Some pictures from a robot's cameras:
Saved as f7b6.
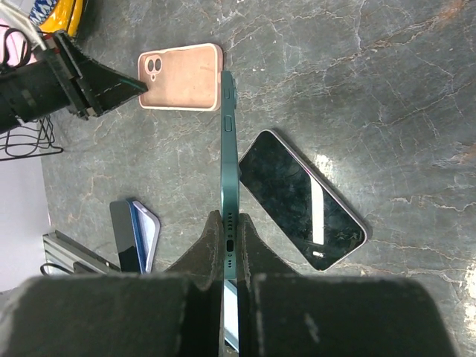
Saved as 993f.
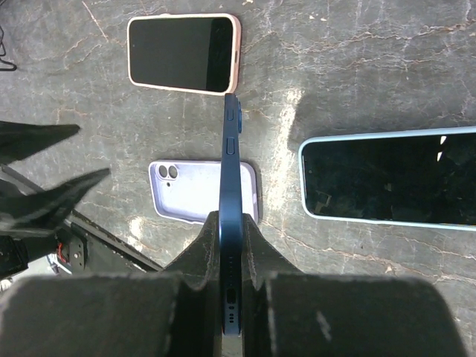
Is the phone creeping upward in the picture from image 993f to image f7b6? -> no
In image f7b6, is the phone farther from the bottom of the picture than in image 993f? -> no
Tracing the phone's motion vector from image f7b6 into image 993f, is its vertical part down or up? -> up
